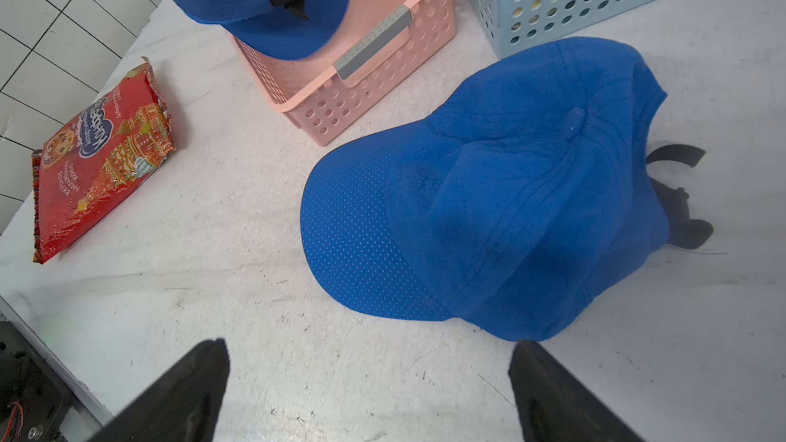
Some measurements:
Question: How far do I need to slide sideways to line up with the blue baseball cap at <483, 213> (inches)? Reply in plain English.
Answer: Compared with the fingertips, the blue baseball cap at <483, 213> sits off to the side by 2.6 inches right.

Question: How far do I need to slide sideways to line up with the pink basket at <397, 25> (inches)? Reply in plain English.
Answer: Compared with the fingertips, the pink basket at <397, 25> sits off to the side by 0.9 inches right.

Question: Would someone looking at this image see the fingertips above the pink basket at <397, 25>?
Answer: No.

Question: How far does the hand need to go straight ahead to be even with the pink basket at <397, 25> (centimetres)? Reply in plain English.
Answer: The approach depth from the fingertips to the pink basket at <397, 25> is about 24.3 centimetres.

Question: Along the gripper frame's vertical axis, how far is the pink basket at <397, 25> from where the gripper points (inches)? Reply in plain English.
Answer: The up/down offset of the pink basket at <397, 25> from the tool axis, in the gripper's frame, is 2.9 inches up.

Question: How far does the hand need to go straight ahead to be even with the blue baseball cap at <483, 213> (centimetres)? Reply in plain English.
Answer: In the pointing direction, the distance still to close between the jaws and the blue baseball cap at <483, 213> is 9.2 centimetres.

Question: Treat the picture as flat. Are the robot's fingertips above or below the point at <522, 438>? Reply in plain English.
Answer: In the picture, the robot's fingertips are above the point at <522, 438>.

